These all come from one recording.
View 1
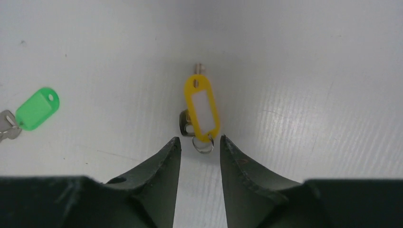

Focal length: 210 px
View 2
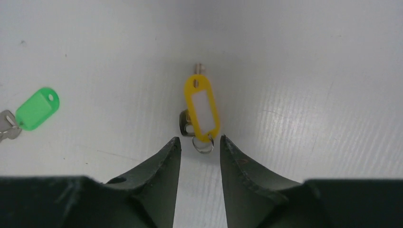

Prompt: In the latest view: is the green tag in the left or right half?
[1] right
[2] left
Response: 2

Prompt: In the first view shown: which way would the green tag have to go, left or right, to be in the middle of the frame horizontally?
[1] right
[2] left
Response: 1

